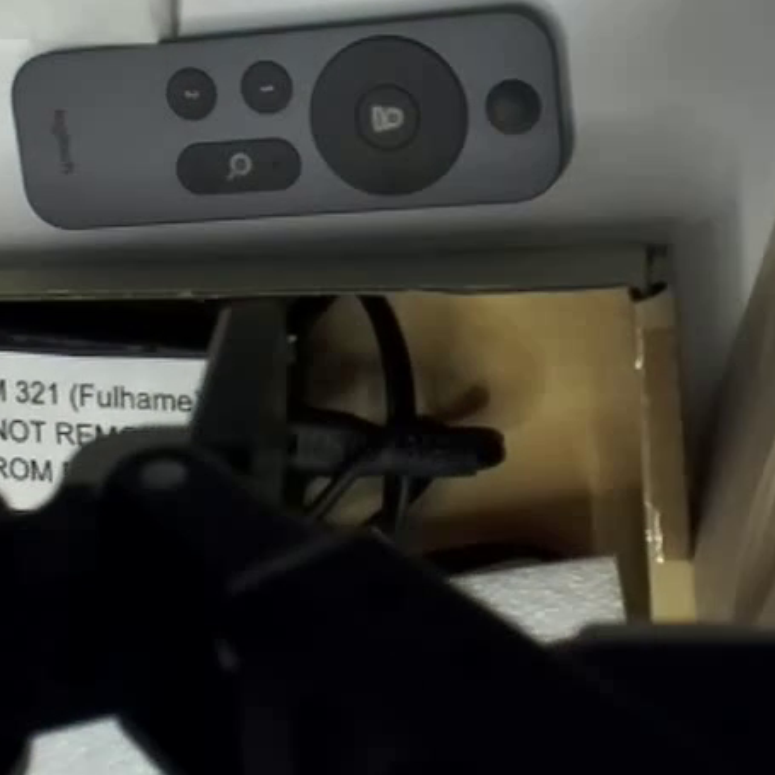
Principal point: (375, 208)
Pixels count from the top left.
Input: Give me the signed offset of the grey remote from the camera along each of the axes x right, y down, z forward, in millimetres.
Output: (6, -23, 303)
